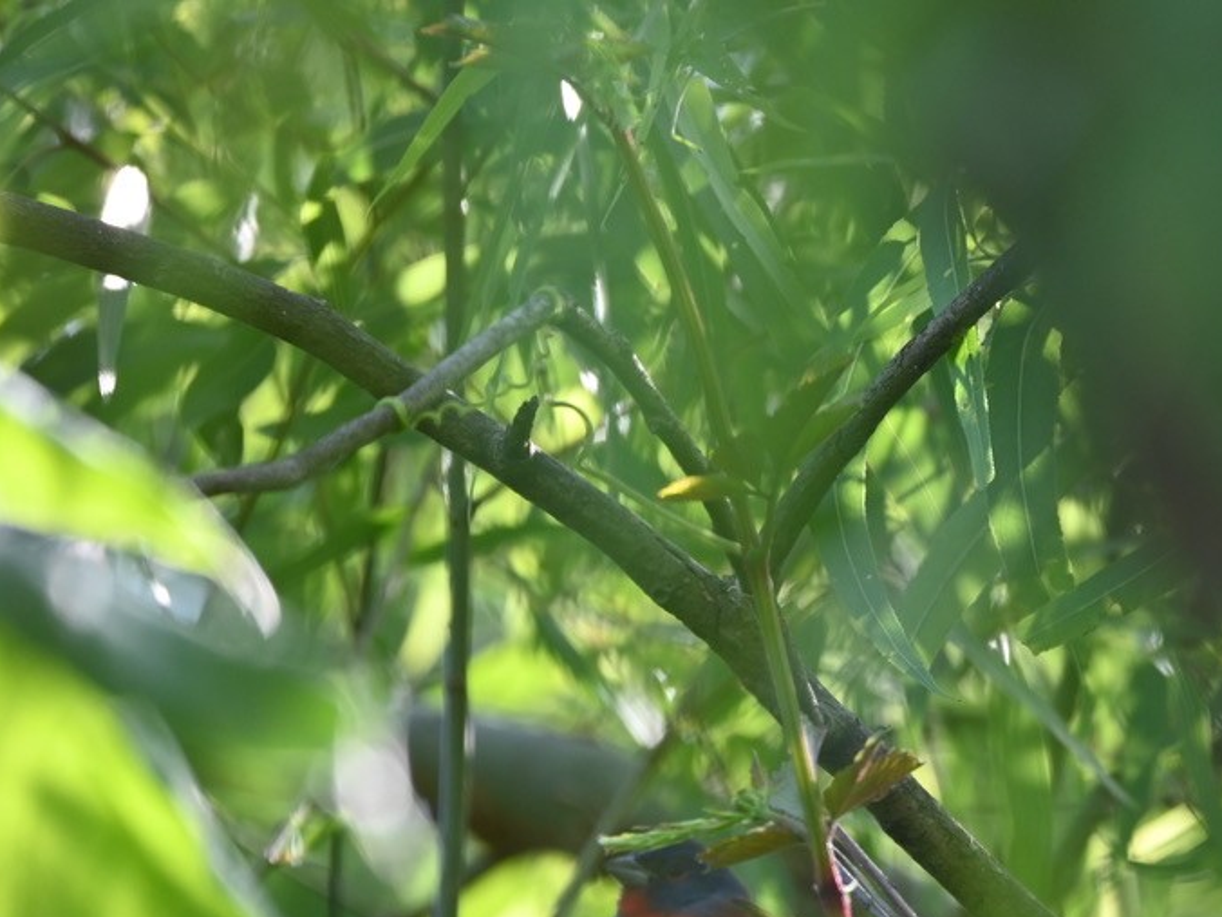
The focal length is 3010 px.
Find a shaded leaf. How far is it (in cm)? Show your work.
Pixel: (1025, 458)
Edges: (1016, 322), (1033, 594)
Size in pixels = √((1033 - 1016)² + (594 - 322)²) = 273 px
True size ≈ 10.4 cm
Distance = focal length · true size / size in pixels = 3010 · 10.4 / 273 = 114.7 cm
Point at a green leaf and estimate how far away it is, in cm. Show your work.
Pixel: (942, 295)
Edges: (935, 192), (986, 483)
Size in pixels = √((986 - 935)² + (483 - 192)²) = 295 px
True size ≈ 11.0 cm
Distance = focal length · true size / size in pixels = 3010 · 11.0 / 295 = 112.2 cm
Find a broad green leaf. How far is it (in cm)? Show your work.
Pixel: (740, 201)
Edges: (684, 93), (810, 328)
Size in pixels = √((810 - 684)² + (328 - 93)²) = 267 px
True size ≈ 10.6 cm
Distance = focal length · true size / size in pixels = 3010 · 10.6 / 267 = 119.5 cm
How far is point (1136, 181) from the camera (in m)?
0.798
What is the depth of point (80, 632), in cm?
66.5
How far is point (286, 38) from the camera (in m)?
1.568
